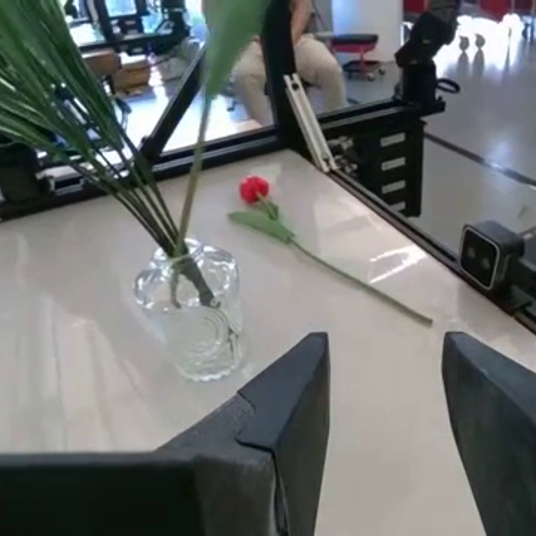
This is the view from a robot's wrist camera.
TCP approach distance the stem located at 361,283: 12.4 in
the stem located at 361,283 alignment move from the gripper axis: right: 0.3 in; down: 4.1 in
